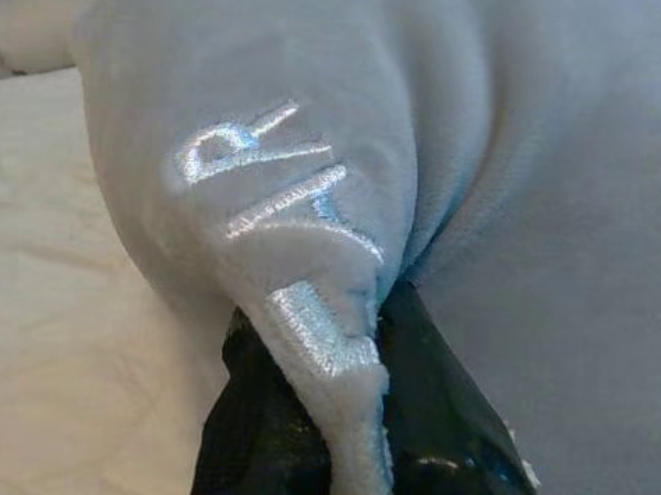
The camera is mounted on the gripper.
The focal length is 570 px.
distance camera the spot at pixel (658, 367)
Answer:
~9.5 cm
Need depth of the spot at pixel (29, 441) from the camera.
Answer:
~32.4 cm
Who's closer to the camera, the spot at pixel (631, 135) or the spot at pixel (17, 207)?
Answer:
the spot at pixel (631, 135)
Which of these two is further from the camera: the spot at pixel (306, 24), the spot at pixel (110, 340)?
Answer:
the spot at pixel (110, 340)
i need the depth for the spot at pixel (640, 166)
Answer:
~11.2 cm
